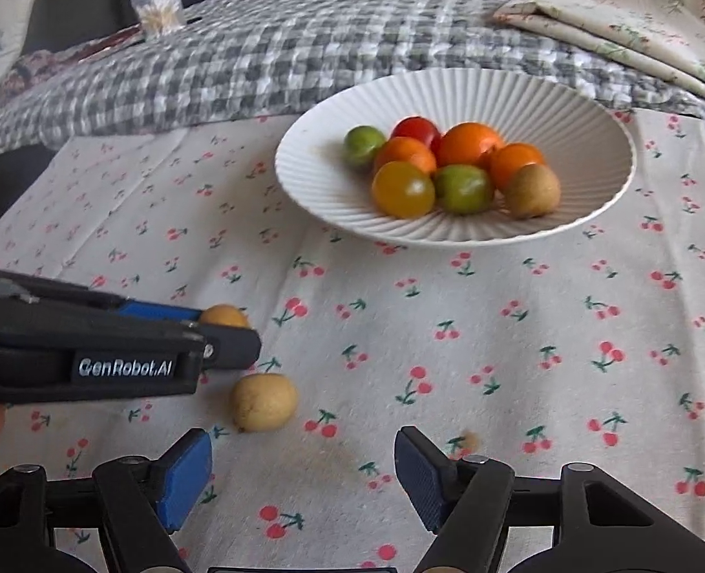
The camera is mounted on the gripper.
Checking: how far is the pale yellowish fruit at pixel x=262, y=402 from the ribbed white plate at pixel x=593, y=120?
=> Roughly 0.261 m.
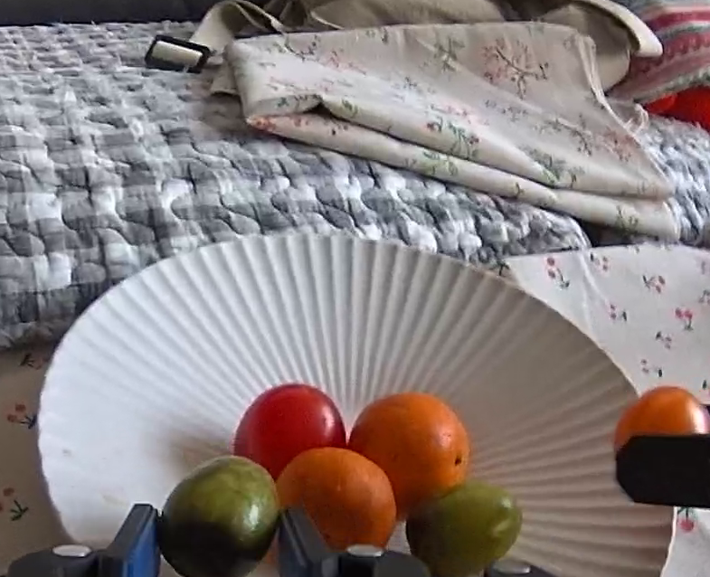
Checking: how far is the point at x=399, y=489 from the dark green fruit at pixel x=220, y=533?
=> Roughly 0.082 m.
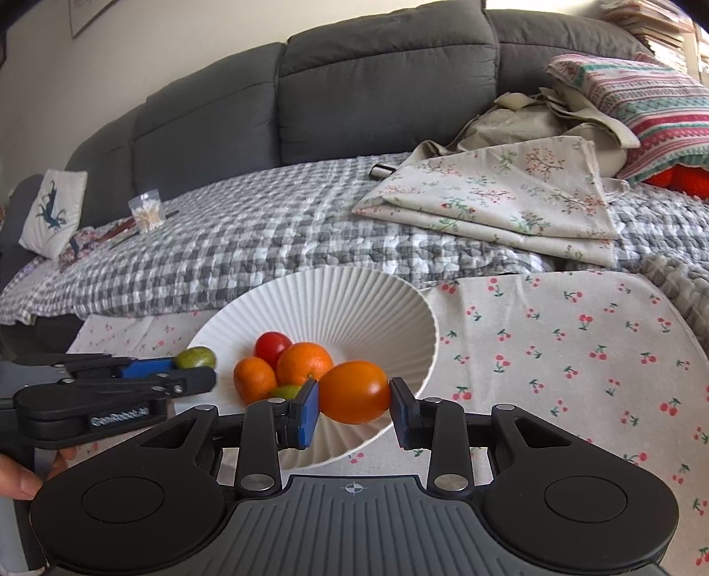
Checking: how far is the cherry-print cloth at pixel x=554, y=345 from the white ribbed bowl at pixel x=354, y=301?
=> Roughly 0.179 m.
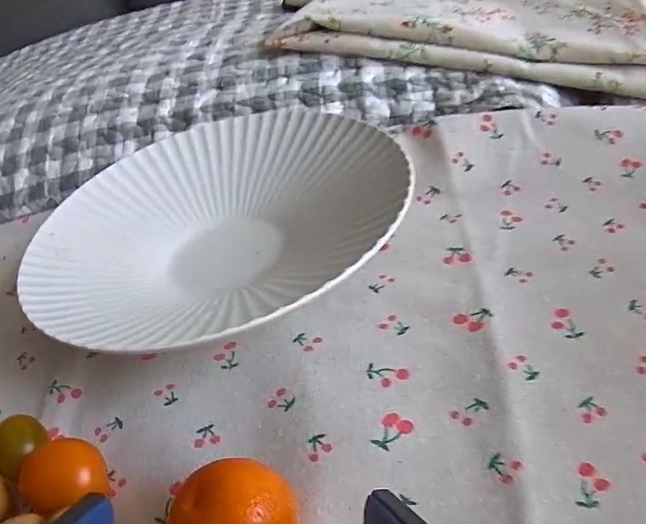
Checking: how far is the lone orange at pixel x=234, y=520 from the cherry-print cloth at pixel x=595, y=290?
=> Roughly 0.188 m.
